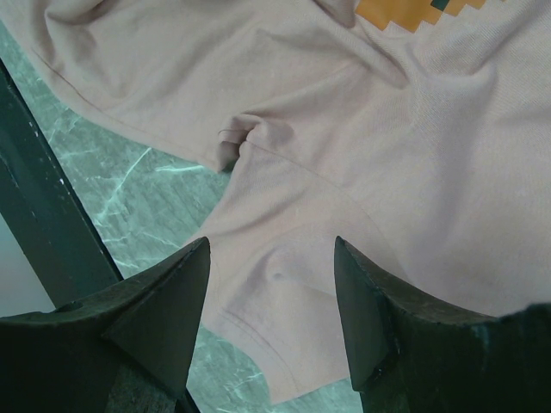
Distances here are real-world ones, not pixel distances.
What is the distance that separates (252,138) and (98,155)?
0.171 meters

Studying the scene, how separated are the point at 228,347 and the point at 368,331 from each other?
0.234 meters

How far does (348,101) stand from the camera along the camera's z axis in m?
0.203

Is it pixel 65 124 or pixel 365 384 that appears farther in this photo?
pixel 65 124

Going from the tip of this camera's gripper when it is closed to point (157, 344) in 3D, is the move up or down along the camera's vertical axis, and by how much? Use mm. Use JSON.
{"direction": "down", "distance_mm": 18}

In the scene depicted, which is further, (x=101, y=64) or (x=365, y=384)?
(x=101, y=64)

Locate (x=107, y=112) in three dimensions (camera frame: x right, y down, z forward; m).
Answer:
(-0.147, -0.078, 0.283)

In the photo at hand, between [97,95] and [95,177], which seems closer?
[97,95]

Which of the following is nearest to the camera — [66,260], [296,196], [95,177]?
[296,196]

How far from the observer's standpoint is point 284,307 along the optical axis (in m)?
0.255

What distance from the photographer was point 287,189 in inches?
9.12

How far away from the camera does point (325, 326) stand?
245 millimetres

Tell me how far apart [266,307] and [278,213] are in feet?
0.250

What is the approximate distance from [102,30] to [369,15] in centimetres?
21.3

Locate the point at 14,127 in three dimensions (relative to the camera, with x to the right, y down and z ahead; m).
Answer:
(-0.269, -0.077, 0.336)

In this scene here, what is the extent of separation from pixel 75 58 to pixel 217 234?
0.194m

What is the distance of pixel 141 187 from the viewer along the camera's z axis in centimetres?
28.8

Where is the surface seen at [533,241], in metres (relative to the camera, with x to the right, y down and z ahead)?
(0.127, 0.018, 0.169)

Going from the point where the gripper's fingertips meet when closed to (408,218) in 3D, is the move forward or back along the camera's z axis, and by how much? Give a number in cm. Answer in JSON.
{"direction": "forward", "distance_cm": 3.4}

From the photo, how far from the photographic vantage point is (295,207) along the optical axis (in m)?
0.234

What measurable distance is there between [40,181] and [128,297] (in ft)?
1.093

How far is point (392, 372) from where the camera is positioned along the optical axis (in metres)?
0.069

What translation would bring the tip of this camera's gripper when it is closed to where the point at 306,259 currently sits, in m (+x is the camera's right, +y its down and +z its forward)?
(0.021, 0.017, 0.074)

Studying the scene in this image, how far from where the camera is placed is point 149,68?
0.256 metres

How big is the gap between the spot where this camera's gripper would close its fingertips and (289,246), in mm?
80

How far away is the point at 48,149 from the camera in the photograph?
1.071 feet

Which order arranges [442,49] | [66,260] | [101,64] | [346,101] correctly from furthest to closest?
[66,260] > [101,64] > [346,101] > [442,49]
